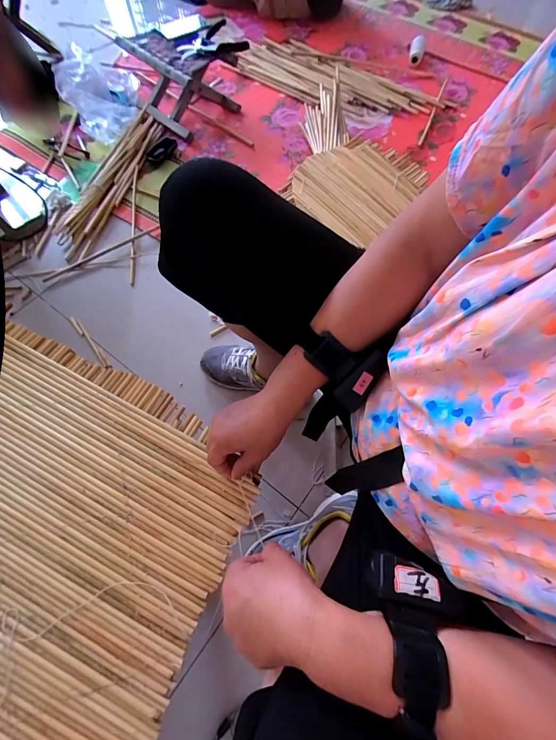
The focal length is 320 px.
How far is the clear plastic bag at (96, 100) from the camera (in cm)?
89.9
